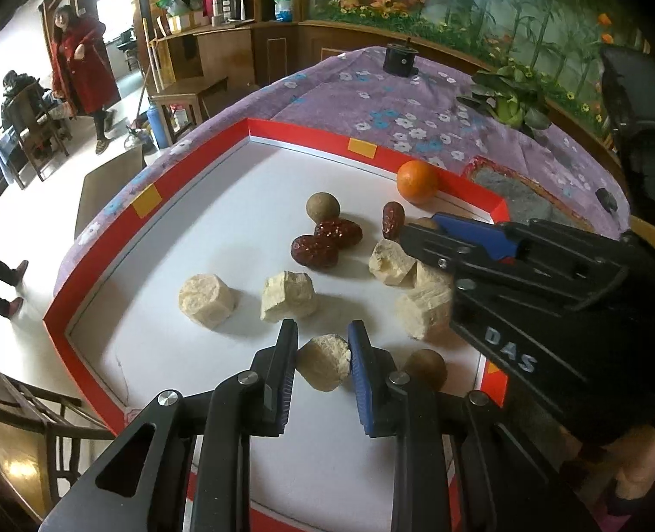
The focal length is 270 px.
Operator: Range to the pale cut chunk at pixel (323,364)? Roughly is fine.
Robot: Looks like 0.11 m.
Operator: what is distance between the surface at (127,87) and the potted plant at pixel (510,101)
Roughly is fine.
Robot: Just about 4.06 m.
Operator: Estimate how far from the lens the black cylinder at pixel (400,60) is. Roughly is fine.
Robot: 0.39 m from the camera.
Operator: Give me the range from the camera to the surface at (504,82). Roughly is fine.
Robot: About 0.28 m from the camera.
